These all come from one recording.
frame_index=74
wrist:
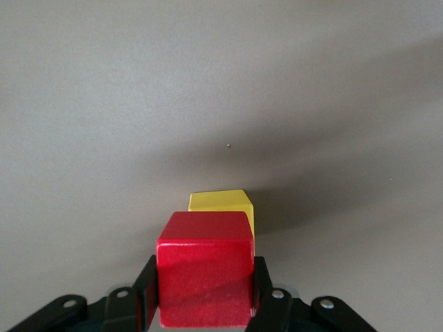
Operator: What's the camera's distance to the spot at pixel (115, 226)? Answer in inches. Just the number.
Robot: 9.7
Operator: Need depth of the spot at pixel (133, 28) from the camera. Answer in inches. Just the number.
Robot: 8.6
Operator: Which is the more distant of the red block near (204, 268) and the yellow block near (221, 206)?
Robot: yellow block
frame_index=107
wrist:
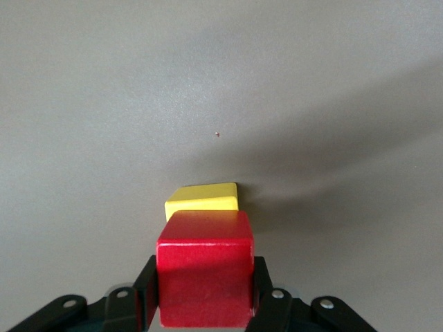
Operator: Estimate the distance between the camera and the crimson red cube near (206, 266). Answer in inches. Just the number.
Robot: 5.4
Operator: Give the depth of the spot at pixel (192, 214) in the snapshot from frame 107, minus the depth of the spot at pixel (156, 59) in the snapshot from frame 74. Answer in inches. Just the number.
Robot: -2.0
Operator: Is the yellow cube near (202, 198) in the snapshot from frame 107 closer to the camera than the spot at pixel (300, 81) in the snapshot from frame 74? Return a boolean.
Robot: True
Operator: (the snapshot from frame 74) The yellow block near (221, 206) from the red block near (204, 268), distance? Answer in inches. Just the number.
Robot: 2.7
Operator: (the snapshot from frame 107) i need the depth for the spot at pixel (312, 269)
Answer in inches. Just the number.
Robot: 9.2
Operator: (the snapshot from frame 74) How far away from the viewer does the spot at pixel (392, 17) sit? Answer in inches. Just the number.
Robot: 9.3
